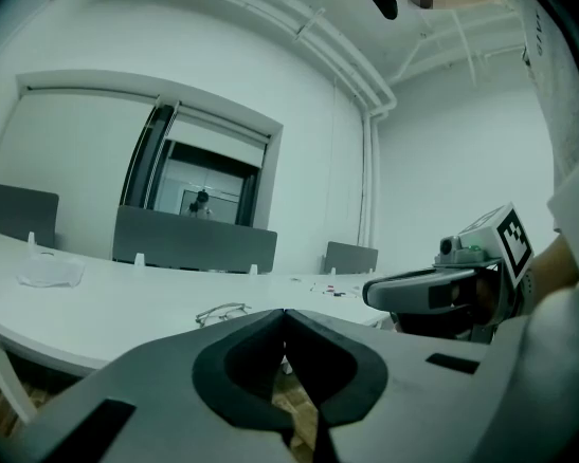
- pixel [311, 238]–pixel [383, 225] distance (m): 1.0
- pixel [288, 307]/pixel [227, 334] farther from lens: pixel [288, 307]
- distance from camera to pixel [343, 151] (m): 1.5
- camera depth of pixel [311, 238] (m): 1.3
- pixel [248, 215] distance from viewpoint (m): 1.2
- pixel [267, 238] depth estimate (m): 0.9
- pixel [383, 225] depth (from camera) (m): 1.7
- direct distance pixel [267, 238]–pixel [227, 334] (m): 0.9
